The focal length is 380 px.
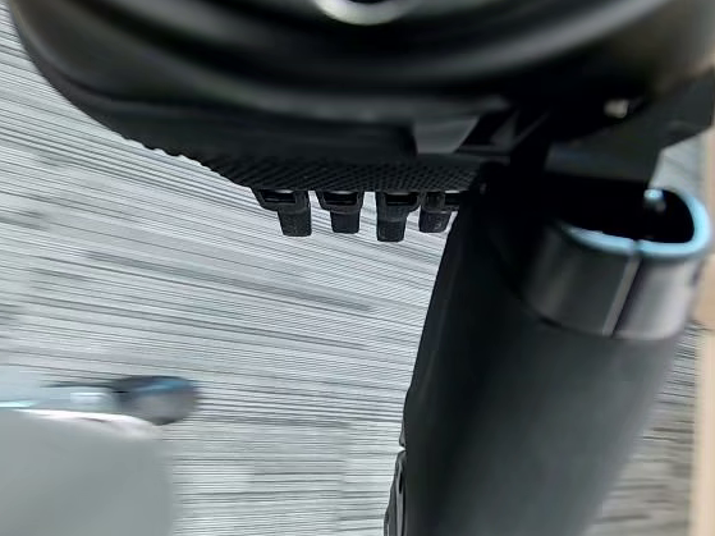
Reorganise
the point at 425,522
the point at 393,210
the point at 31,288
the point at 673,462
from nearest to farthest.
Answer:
the point at 425,522 < the point at 393,210 < the point at 31,288 < the point at 673,462

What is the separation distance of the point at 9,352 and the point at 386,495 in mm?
587

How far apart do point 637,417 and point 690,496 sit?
1323 mm

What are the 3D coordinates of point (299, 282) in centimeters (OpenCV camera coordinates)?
(-9.5, 2.3, 63.9)

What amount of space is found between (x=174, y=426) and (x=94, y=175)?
37.0 centimetres

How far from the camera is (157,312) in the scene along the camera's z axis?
0.561m

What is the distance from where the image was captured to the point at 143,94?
4.8 cm

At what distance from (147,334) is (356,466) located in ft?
1.268

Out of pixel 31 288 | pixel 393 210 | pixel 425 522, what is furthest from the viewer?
pixel 31 288

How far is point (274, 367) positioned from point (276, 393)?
0.133 feet

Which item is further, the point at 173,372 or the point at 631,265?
the point at 173,372

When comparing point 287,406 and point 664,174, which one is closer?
point 287,406

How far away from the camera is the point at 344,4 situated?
3.9 centimetres

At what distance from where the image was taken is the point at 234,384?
1.906 feet

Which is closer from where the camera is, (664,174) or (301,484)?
(301,484)

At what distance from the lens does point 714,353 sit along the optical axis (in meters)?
1.025

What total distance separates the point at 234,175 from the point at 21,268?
1.994 feet

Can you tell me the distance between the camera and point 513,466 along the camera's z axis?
0.170 feet

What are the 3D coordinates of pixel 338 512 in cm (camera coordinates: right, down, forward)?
(-3.2, 40.1, 60.6)

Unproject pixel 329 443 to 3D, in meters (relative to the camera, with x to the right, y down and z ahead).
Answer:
(-0.046, 0.289, 0.617)

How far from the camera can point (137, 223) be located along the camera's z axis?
572 mm

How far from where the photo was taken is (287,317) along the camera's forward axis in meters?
0.623

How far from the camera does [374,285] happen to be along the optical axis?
27.01 inches
